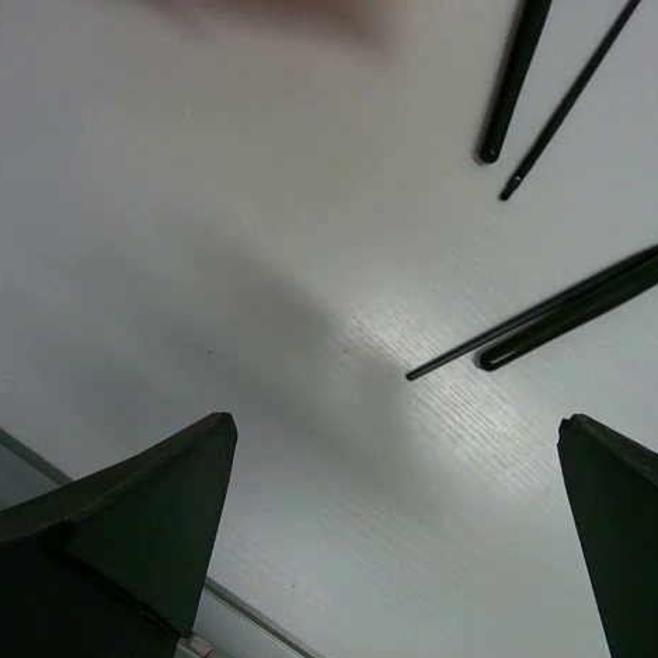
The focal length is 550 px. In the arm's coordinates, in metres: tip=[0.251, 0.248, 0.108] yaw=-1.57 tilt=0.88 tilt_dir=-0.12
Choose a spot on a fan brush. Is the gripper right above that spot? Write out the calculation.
Fan brush: pixel (620, 292)
Spot straight below the gripper: (362, 390)
Offset right in the picture ~ 0.135 m
Offset up in the picture ~ 0.049 m
Picture right, in the arm's axes = (cos(yaw), sin(yaw)) = (cos(-1.57), sin(-1.57)) = (0.001, -1.000)
Picture up, in the arm's axes = (-sin(yaw), cos(yaw)) = (1.000, 0.001)
Move = offset right * picture right + offset up * picture up = 0.135 * (0.001, -1.000) + 0.049 * (1.000, 0.001) = (0.049, -0.135) m
Target = tip + move = (0.251, 0.248) + (0.049, -0.135) = (0.300, 0.113) m
Distance to move = sqrt(0.049**2 + (-0.135)**2) = 0.144 m
Lined up (within 0.02 m)? 0.144 >= 0.02, so no
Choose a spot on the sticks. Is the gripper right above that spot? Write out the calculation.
Sticks: pixel (511, 70)
Spot straight below the gripper: (362, 390)
Offset right in the picture ~ 0.075 m
Offset up in the picture ~ 0.160 m
Picture right, in the arm's axes = (cos(yaw), sin(yaw)) = (cos(-1.57), sin(-1.57)) = (0.001, -1.000)
Picture up, in the arm's axes = (-sin(yaw), cos(yaw)) = (1.000, 0.001)
Move = offset right * picture right + offset up * picture up = 0.075 * (0.001, -1.000) + 0.160 * (1.000, 0.001) = (0.160, -0.075) m
Target = tip + move = (0.251, 0.248) + (0.160, -0.075) = (0.411, 0.173) m
Distance to move = sqrt(0.160**2 + (-0.075)**2) = 0.177 m
Lined up (within 0.02 m)? 0.177 >= 0.02, so no
